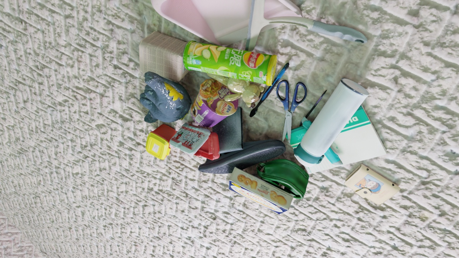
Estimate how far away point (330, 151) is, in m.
0.824
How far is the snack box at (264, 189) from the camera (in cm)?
97.0
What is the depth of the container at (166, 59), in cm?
84.8
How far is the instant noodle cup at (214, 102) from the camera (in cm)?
87.6
